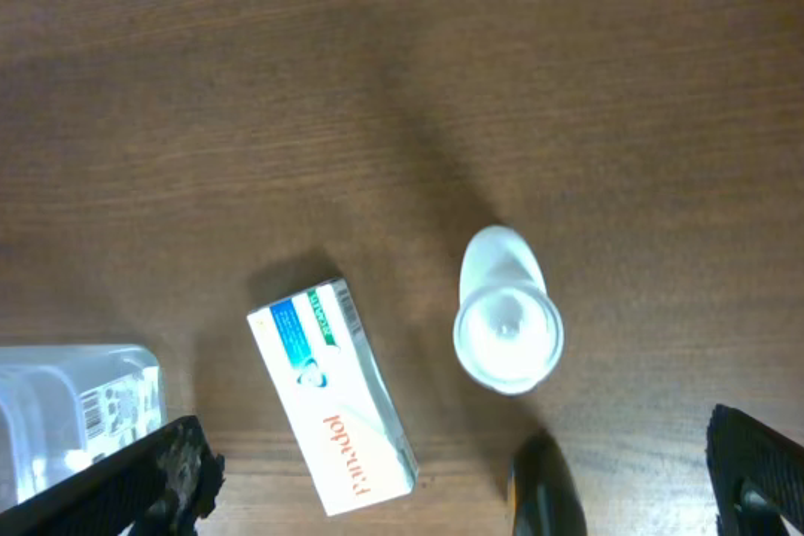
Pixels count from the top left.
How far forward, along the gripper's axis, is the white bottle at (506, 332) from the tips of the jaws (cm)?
5.1 cm.
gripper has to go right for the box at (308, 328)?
No
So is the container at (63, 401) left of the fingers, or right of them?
The answer is left.
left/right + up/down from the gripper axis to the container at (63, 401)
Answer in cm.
Go 17.5 cm to the left and 7.9 cm down.
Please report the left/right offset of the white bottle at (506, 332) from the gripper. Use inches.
Close to 0.8 in to the right.
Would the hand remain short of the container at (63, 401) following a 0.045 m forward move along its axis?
Yes
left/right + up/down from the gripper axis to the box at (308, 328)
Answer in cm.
To line the gripper up with the box at (308, 328) in its own frame, it should move 6.9 cm to the left and 6.5 cm down.
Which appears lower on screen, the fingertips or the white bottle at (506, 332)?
In the frame, the fingertips appear lower than the white bottle at (506, 332).
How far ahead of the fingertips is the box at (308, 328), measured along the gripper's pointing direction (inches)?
Something like 5.8 in.
